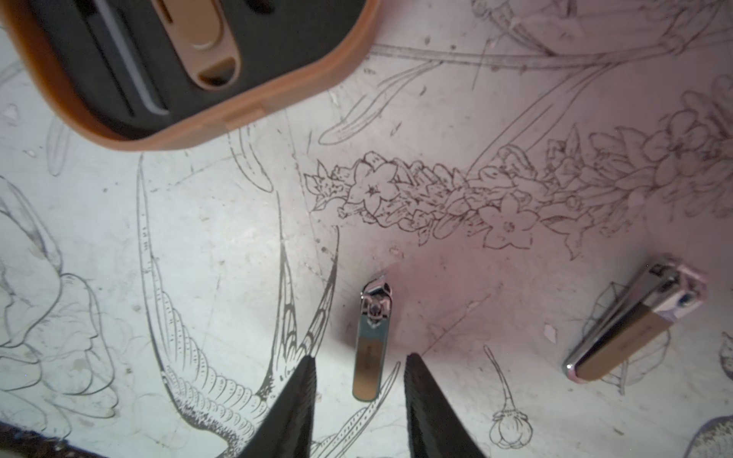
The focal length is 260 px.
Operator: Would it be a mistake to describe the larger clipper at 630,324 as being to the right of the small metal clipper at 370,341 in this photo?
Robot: No.
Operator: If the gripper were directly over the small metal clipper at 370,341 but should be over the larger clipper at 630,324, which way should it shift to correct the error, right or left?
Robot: Right.
